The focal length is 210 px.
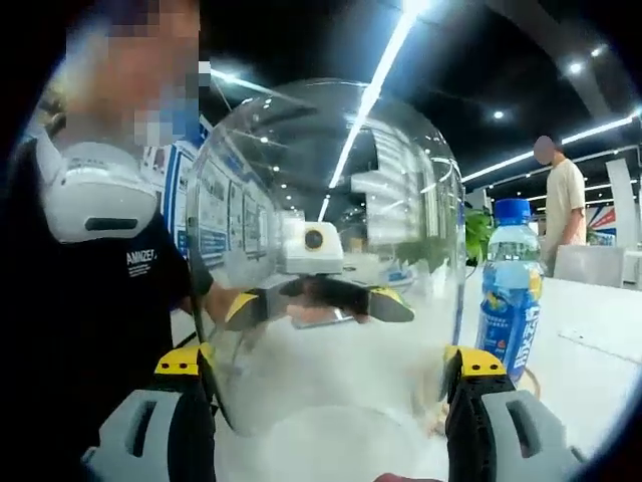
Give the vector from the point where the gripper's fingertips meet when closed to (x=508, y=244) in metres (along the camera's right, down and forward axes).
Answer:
(0.151, -0.057, 0.015)

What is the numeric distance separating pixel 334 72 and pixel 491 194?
15.183 feet

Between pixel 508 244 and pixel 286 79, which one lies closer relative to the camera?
pixel 508 244

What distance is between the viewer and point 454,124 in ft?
8.153

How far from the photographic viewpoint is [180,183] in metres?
1.637

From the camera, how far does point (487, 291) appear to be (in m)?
0.163

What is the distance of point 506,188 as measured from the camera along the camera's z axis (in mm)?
3737

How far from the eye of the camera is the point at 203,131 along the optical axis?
195.8cm

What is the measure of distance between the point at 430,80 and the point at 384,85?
0.611 m

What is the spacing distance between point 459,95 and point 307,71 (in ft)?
6.545

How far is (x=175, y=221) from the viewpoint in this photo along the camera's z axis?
159.6 centimetres

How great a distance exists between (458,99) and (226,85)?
3.053 metres

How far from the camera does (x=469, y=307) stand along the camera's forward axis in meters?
0.475

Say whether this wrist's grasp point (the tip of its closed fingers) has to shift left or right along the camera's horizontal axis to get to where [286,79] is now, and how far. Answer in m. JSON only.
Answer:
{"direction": "left", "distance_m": 0.548}

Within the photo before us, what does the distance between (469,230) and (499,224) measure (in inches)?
14.98

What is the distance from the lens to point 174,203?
1.566 meters

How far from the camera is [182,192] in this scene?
1.693 m

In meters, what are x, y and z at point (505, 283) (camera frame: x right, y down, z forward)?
(0.157, 0.033, 0.140)

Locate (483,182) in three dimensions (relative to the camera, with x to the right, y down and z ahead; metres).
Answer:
(3.616, -1.526, 3.891)

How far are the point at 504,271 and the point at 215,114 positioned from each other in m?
3.217

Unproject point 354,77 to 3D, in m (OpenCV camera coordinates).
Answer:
(0.294, -2.014, 1.926)
